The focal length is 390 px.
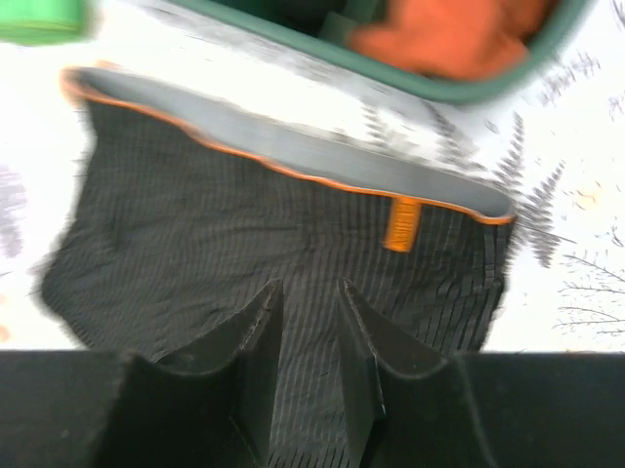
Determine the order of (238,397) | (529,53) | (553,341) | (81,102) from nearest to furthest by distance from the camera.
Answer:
1. (238,397)
2. (529,53)
3. (553,341)
4. (81,102)

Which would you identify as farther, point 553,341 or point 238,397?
point 553,341

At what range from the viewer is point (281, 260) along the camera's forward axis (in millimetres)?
235

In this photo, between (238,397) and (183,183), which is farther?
(183,183)

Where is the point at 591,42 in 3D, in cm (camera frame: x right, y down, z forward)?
(11.5, -8.1, 15.7)

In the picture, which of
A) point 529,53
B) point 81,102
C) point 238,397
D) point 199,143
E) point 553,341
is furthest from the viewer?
point 81,102

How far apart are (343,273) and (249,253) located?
0.064 m

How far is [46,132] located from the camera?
321mm

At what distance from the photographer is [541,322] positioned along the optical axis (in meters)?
0.183

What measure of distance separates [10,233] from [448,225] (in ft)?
1.338

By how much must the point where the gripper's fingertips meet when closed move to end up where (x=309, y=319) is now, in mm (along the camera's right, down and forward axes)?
(-1, 30, 83)

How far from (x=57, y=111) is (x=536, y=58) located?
348 mm

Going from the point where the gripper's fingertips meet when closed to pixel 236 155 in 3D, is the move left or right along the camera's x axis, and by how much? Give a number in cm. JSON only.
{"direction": "left", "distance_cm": 4.5}

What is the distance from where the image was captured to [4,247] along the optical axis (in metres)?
0.380

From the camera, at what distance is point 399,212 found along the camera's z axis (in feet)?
0.634

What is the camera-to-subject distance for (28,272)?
1.208 ft

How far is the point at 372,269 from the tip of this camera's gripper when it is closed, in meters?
0.068

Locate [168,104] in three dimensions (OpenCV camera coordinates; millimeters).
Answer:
(-98, -91, 259)

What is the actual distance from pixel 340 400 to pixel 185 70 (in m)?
0.232

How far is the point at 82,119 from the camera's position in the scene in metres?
0.300

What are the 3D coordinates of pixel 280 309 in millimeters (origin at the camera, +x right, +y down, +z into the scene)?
(-11, 24, 129)

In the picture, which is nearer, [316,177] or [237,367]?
[237,367]

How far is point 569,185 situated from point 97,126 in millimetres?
289

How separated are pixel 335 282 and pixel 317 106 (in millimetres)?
99

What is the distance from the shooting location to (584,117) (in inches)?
6.40

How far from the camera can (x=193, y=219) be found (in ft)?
0.852

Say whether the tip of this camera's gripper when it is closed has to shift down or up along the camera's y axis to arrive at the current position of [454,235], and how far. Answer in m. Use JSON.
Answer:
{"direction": "up", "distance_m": 0.021}
